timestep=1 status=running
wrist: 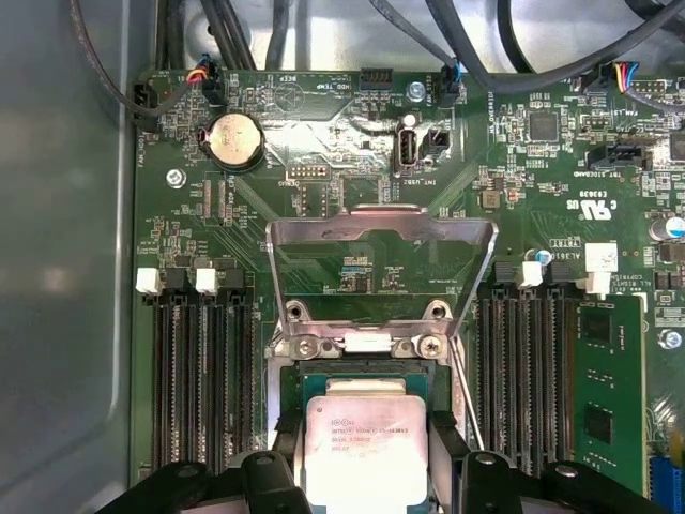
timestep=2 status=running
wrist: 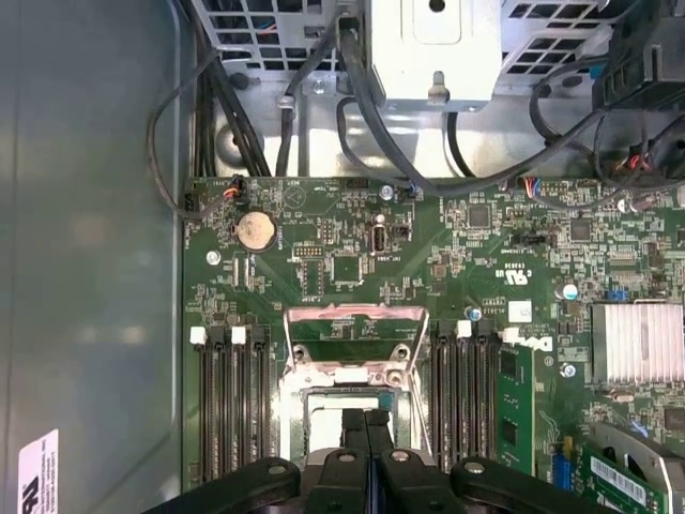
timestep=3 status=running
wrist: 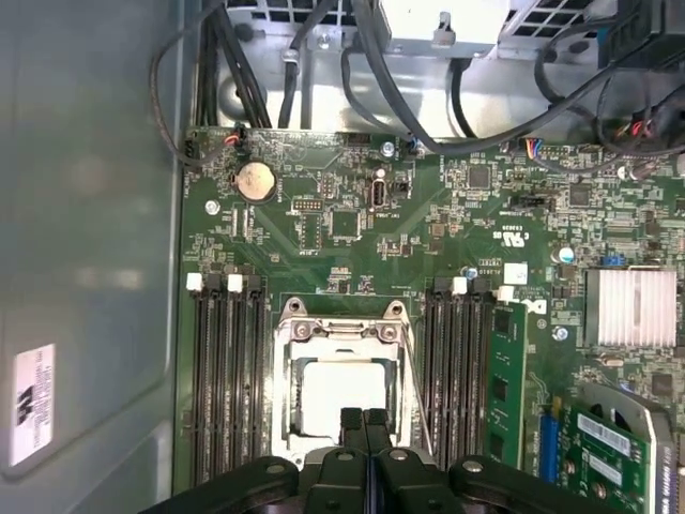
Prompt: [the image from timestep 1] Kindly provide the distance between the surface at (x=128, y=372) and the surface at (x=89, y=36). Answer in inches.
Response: 4.6 inches

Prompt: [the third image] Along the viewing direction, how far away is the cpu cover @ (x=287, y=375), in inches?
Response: 8.9 inches

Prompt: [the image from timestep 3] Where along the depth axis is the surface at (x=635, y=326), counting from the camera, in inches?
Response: 9.0 inches

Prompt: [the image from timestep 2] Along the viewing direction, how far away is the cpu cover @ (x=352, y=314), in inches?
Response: 9.1 inches

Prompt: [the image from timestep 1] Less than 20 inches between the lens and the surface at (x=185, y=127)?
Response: yes

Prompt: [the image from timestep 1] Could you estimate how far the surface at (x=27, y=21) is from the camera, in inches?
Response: 4.3 inches

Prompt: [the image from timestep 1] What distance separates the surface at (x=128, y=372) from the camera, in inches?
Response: 6.3 inches

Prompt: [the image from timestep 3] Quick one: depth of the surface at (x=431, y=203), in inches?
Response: 9.3 inches

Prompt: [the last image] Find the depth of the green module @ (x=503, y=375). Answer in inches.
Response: 8.4 inches

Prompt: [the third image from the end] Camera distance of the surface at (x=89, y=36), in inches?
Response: 5.4 inches

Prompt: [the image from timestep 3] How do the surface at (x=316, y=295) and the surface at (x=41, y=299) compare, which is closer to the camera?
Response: the surface at (x=41, y=299)

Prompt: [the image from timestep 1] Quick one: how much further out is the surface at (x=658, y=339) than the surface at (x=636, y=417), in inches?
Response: 1.3 inches

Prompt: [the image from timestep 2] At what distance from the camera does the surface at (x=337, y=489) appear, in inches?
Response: 3.6 inches

